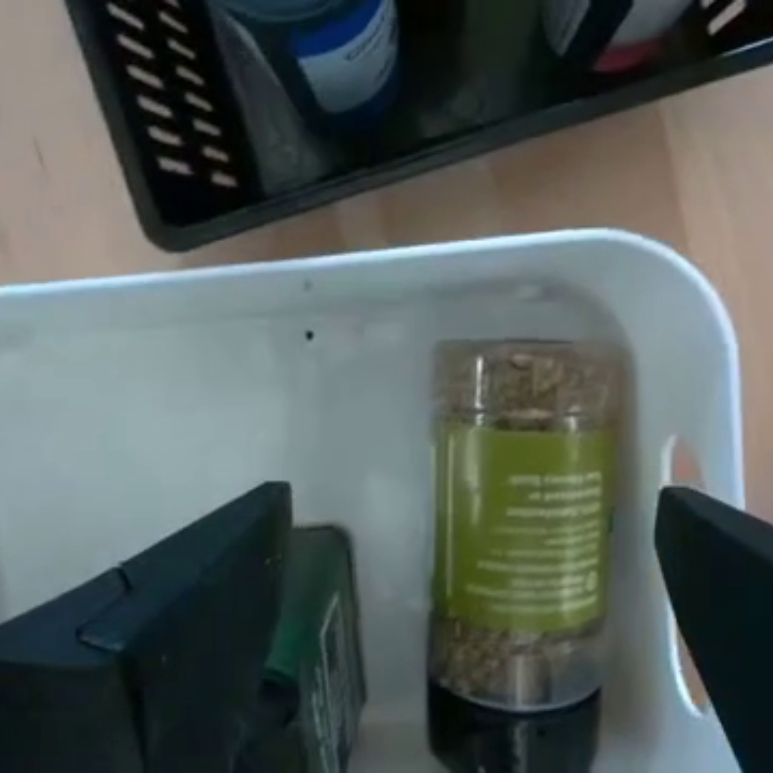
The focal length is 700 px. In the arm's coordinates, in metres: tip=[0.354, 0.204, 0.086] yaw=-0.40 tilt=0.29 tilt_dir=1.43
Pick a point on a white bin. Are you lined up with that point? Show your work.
White bin: pixel (692, 387)
Going straight down, the gripper lands at: (469, 461)
Offset right in the picture ≈ 0.043 m
Offset up in the picture ≈ 0.018 m
Picture right, in the arm's axes = (cos(yaw), sin(yaw)) = (cos(-0.40), sin(-0.40)) = (0.921, -0.389)
Picture up, in the arm's axes = (-sin(yaw), cos(yaw)) = (0.389, 0.921)
Move = offset right × picture right + offset up × picture up = 0.043 × (0.921, -0.389) + 0.018 × (0.389, 0.921) = (0.047, 0.000) m
New position = tip + move = (0.354, 0.204) + (0.047, 0.000) = (0.401, 0.204) m
Distance to move = √(0.047² + 0.000²) = 0.047 m
Lined up (within 0.02 m)? 0.047 ≥ 0.02, so no
